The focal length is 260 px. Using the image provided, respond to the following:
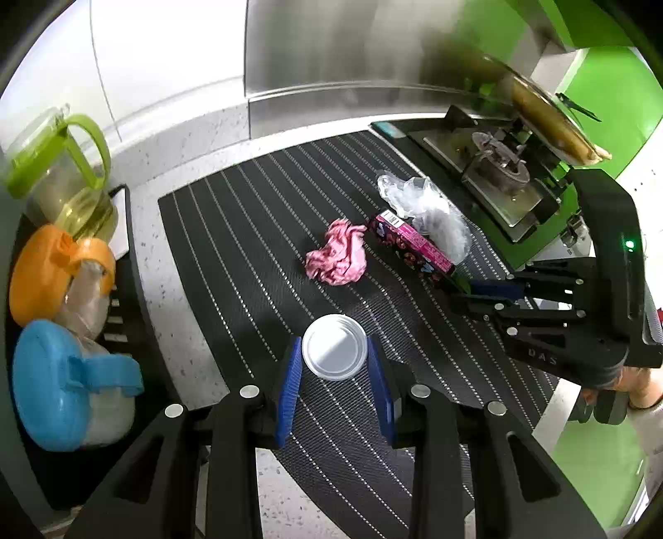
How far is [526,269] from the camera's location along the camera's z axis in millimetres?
173

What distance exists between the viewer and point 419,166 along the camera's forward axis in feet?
1.004

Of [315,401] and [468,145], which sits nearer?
[315,401]

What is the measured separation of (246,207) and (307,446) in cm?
21.6

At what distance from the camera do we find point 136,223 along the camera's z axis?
20.4cm

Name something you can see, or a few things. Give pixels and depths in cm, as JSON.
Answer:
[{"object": "white cup", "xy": [335, 353], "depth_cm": 12.2}, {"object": "box", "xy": [410, 245], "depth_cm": 20.4}]

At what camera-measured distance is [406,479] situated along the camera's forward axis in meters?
0.148

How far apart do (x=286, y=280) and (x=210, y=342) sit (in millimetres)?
79

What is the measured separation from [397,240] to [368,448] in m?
0.170

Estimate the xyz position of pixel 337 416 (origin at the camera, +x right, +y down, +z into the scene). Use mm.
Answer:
(2, 97, 166)

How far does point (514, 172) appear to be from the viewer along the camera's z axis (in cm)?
30.8

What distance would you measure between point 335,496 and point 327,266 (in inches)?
6.81

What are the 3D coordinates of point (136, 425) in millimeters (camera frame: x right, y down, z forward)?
(-151, 110, 127)

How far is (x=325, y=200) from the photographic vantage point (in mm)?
252

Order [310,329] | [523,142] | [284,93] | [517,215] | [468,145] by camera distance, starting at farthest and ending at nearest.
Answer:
1. [523,142]
2. [468,145]
3. [517,215]
4. [284,93]
5. [310,329]

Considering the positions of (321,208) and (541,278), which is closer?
(541,278)

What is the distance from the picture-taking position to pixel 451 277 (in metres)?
0.204

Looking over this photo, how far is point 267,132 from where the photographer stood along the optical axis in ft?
0.941
